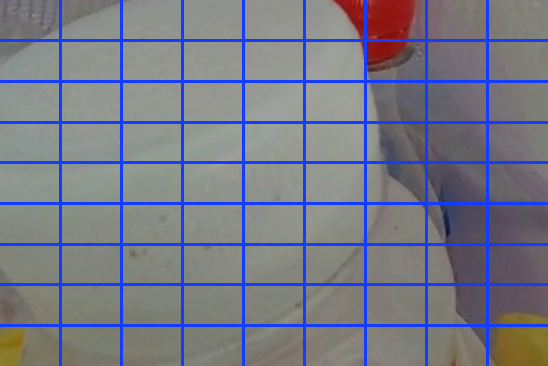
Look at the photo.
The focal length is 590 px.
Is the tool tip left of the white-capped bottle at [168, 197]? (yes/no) No.
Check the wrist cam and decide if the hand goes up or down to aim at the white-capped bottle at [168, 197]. Up in the wrist-cam view.
